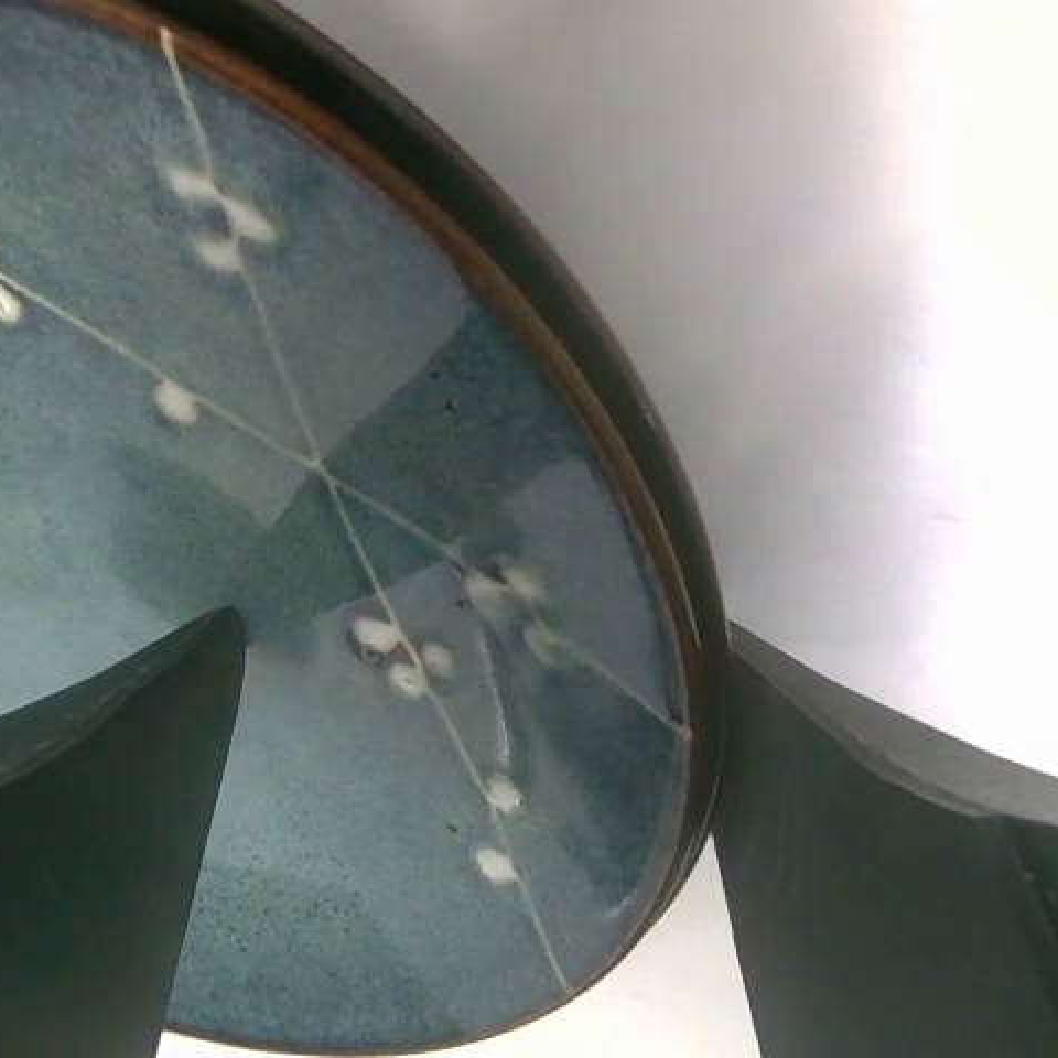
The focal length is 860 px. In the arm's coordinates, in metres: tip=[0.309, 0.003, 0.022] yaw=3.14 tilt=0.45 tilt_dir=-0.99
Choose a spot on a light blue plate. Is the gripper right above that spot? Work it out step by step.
Light blue plate: pixel (115, 369)
Spot straight below the gripper: (456, 642)
Gap right in the image ~ -0.046 m
Gap up in the image ~ 0.050 m
Image right, in the arm's axes = (cos(yaw), sin(yaw)) = (cos(3.14), sin(3.14)) = (-1.000, 0.002)
Image up, in the arm's axes = (-sin(yaw), cos(yaw)) = (-0.002, -1.000)
Move = gap right * image right + gap up * image up = -0.046 * (-1.000, 0.002) + 0.050 * (-0.002, -1.000) = (0.046, -0.050) m
Target = tip + move = (0.309, 0.003) + (0.046, -0.050) = (0.355, -0.047) m
Length of the move = sqrt(0.046**2 + (-0.050)**2) = 0.068 m
Lined up (within 0.02 m)? 0.068 >= 0.02, so no
